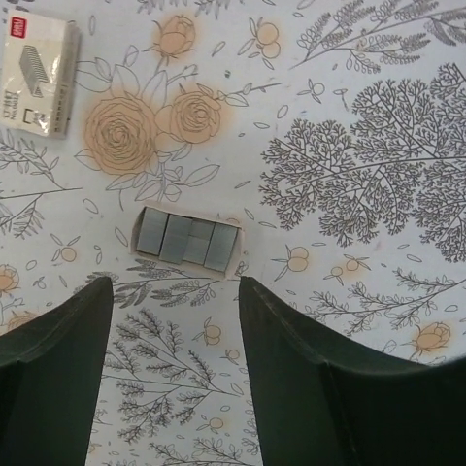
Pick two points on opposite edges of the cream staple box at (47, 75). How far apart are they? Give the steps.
Physical size ≈ 3.3 cm
Edge pixels: (2, 70), (73, 78)
Size in the image = √((73 - 2)² + (78 - 70)²) = 71 px
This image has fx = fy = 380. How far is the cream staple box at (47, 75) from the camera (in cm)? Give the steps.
Distance from the camera = focal length × physical size / size in the image = 380 × 3.3 / 71 = 17.7 cm
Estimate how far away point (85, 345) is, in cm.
10.6
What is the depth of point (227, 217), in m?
0.21
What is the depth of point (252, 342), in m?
0.12
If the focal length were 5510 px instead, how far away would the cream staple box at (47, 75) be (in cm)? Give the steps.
Distance from the camera = focal length × physical size / size in the image = 5510 × 3.3 / 71 = 256.1 cm
